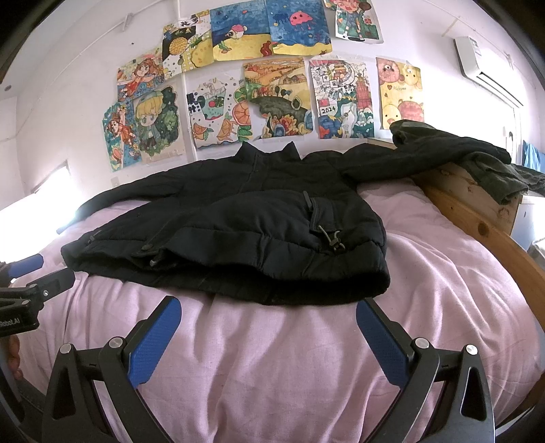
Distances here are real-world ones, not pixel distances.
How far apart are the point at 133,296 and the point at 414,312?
0.260m

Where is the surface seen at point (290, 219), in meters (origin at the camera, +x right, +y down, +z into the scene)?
(0.019, -0.016, 0.214)

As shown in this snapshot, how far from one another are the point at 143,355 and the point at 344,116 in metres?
0.964

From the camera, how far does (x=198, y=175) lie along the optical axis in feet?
2.029

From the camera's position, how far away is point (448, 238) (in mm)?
222

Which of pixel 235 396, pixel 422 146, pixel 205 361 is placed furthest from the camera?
pixel 422 146

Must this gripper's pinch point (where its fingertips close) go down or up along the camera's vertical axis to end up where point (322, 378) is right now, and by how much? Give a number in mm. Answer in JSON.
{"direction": "down", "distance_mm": 54}

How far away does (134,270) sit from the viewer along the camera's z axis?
198mm

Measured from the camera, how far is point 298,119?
0.780m

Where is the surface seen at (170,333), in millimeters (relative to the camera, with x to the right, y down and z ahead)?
(-53, 52, 92)

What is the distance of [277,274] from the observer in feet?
0.550

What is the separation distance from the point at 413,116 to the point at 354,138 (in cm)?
35.8

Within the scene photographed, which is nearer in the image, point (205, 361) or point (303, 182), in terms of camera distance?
point (205, 361)

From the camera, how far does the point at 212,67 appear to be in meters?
0.655

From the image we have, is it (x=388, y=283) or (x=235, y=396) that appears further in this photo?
(x=388, y=283)

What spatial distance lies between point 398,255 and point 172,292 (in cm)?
23.2

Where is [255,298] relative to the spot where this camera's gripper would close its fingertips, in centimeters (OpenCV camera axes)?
(-1.5, 1.8, 4.3)

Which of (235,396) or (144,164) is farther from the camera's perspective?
(144,164)

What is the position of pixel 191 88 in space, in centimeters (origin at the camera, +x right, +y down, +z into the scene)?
(-34.6, -63.2, 69.8)

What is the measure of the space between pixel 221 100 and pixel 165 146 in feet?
1.104

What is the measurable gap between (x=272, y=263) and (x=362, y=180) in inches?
14.60

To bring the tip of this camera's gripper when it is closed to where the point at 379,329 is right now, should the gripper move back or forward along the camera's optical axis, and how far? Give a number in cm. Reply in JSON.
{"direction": "back", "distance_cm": 5.0}

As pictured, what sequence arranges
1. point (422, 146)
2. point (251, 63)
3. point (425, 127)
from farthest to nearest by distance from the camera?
point (251, 63) → point (425, 127) → point (422, 146)

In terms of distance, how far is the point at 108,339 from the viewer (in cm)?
13.4

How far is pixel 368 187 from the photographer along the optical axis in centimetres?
42.2

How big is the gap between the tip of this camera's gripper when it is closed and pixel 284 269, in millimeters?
44

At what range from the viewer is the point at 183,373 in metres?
0.120
